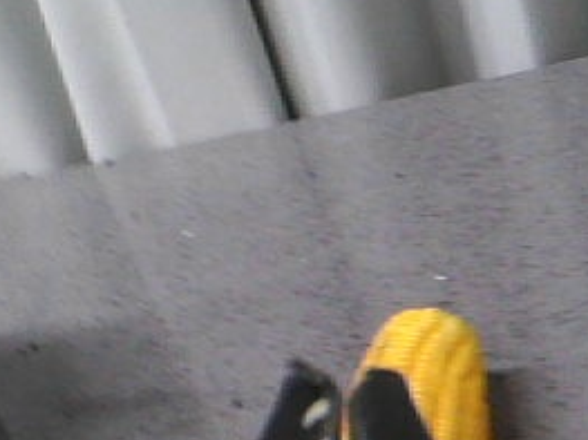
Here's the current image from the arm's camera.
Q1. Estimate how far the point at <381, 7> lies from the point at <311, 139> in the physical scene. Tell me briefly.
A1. Somewhere around 10.4 centimeters.

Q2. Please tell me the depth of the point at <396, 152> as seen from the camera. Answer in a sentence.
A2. The camera is 64.0 centimeters from the point at <396, 152>.

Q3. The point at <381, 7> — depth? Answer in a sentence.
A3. I'd estimate 72.3 centimeters.

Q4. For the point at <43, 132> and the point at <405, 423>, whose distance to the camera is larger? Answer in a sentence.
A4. The more distant is the point at <43, 132>.

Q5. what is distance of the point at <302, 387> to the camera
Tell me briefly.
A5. About 11.2 centimeters from the camera.

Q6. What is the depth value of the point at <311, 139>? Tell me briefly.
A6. Depth: 70.0 centimeters.

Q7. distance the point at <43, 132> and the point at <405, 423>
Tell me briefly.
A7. 73.9 centimeters

